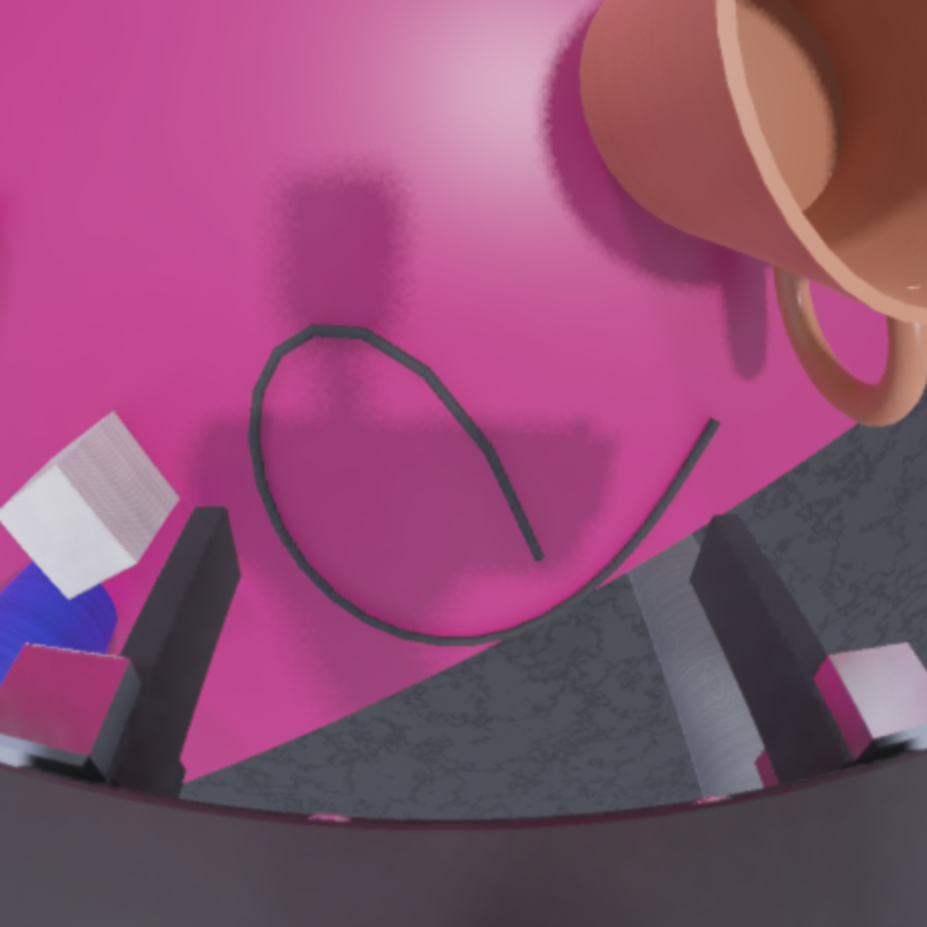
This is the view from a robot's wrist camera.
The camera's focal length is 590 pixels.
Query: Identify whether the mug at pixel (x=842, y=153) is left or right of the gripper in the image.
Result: right
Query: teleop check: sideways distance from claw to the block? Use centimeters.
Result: left: 10.8 cm
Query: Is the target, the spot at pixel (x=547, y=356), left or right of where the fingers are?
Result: right
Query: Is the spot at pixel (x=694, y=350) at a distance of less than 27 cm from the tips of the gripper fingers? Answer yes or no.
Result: yes
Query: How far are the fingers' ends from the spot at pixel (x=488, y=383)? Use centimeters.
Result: 8.1 cm
